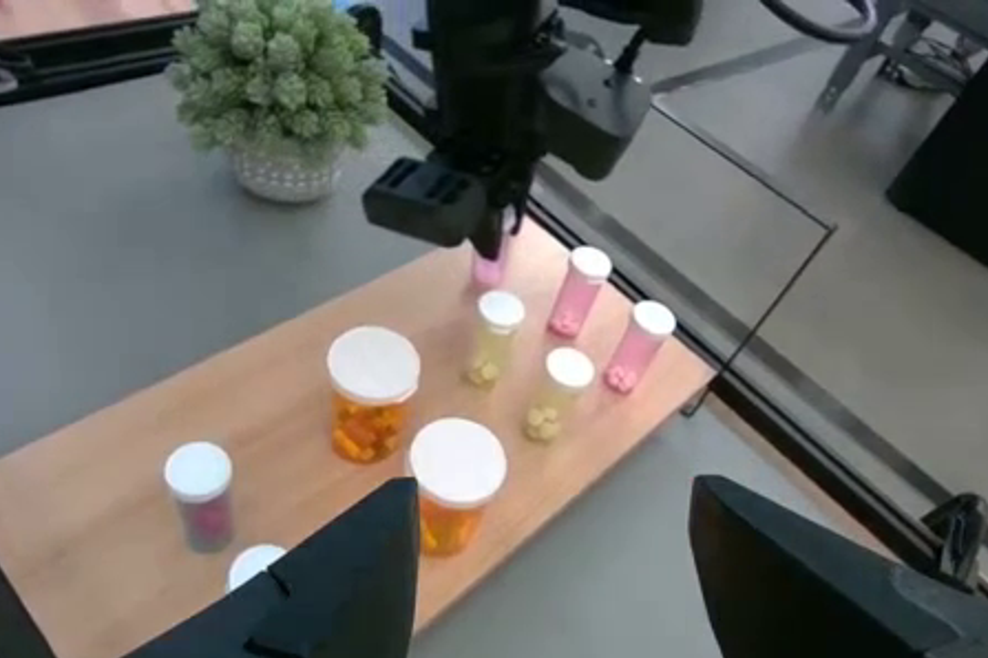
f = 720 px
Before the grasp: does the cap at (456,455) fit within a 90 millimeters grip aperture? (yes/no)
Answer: yes
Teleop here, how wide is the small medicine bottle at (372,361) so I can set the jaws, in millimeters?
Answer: Something like 38 millimeters.
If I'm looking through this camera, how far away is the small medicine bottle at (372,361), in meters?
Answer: Looks like 0.353 meters.
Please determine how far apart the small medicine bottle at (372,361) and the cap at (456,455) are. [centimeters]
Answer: Straight line: 6.5 centimeters.
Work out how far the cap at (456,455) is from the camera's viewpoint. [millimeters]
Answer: Roughly 333 millimeters from the viewpoint.
